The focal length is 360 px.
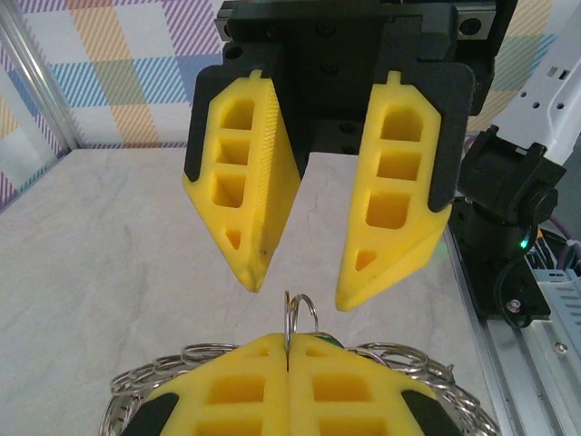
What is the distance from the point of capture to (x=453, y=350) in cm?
34.7

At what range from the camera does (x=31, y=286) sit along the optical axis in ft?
1.519

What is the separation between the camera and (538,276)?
40.2 centimetres

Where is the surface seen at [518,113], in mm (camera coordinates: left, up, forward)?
(-219, 99, 331)

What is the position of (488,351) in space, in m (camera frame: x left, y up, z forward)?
(-0.197, -0.129, 0.342)

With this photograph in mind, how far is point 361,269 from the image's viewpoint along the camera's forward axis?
0.094 meters

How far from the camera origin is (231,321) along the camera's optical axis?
0.395 meters

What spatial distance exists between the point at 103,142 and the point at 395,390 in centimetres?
87.9

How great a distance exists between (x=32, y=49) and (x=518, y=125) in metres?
0.812

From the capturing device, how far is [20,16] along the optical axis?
643mm

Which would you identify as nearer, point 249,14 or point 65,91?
point 249,14

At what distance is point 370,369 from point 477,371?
12.75 inches

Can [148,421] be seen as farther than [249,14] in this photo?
No

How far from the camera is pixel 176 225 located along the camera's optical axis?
1.743ft

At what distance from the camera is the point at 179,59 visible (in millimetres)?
660

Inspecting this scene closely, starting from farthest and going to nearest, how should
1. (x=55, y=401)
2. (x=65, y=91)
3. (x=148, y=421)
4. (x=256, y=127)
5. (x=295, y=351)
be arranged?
(x=65, y=91) > (x=55, y=401) > (x=256, y=127) > (x=295, y=351) > (x=148, y=421)

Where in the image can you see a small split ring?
(304,313)

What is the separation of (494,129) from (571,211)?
0.231 metres
